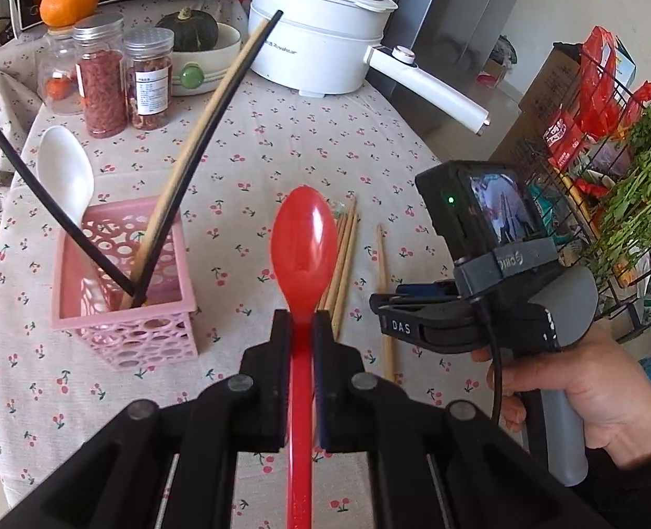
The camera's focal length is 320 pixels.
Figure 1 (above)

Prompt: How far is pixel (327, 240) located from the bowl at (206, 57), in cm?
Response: 34.8 centimetres

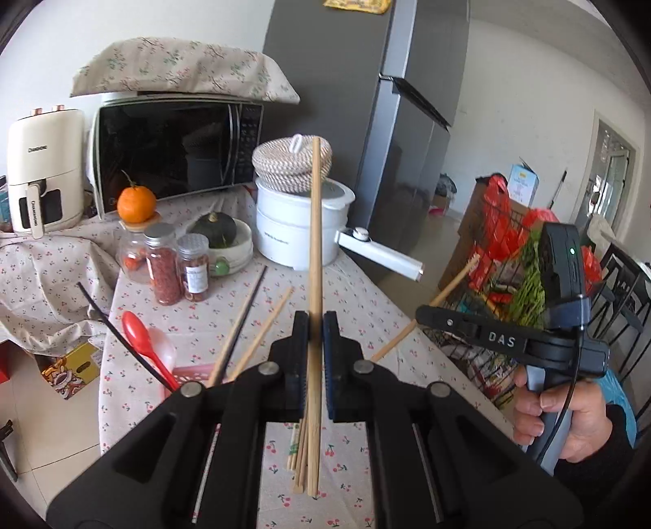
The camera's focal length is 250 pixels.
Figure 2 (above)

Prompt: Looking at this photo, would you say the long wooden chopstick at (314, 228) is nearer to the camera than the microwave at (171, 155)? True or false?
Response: True

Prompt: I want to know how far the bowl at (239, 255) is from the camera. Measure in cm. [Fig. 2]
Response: 50.1 centimetres

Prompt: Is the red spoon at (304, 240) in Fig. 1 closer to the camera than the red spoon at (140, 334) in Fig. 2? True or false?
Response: True

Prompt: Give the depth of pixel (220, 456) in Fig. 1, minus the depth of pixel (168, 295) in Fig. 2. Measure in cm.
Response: -34.3 centimetres

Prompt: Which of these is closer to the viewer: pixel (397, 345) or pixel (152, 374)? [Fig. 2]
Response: Pixel (152, 374)

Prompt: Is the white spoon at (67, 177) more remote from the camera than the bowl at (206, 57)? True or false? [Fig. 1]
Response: False

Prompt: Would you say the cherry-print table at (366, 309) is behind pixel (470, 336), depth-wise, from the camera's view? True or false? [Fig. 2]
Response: True

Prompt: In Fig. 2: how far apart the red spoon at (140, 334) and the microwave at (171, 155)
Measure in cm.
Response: 47.1 centimetres

